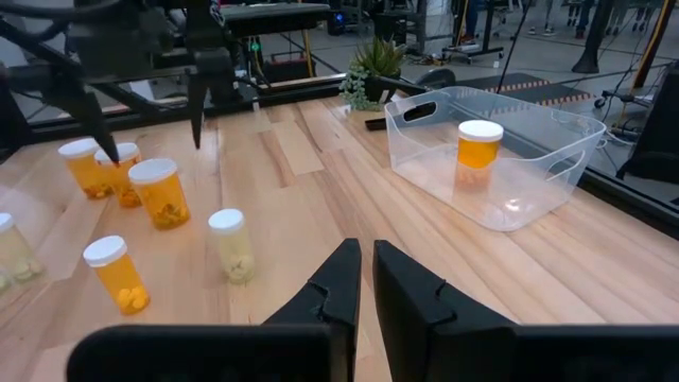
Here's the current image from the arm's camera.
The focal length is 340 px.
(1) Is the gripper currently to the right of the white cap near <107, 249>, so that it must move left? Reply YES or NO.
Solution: YES
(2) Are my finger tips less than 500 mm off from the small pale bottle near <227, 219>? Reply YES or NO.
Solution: YES
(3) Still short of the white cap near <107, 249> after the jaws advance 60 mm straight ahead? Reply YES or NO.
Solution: YES
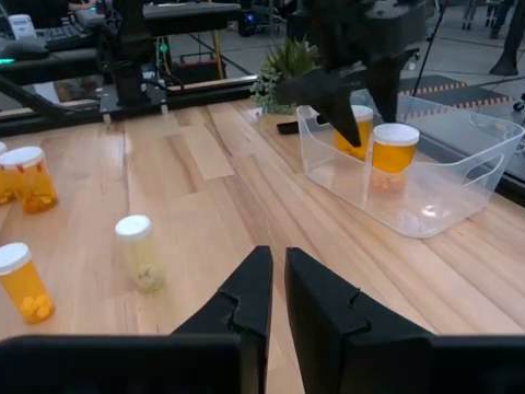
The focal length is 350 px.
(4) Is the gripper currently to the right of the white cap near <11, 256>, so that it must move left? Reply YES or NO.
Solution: YES
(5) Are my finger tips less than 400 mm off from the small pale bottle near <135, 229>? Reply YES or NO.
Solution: YES
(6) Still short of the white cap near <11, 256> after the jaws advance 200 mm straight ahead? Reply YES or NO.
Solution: NO
